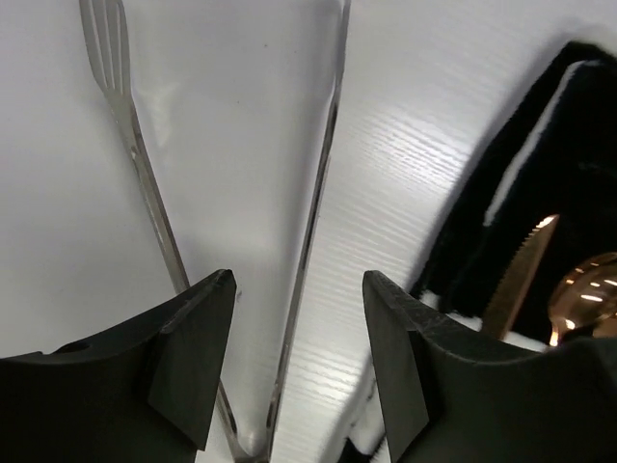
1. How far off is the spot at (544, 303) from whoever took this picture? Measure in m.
0.218 meters
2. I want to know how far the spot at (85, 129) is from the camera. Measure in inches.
7.8 inches
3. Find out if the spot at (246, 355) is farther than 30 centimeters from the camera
no
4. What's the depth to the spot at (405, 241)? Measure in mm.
216 millimeters
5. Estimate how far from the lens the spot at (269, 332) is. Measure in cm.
21.6 centimeters
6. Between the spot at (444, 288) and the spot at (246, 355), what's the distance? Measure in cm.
11.9 centimeters
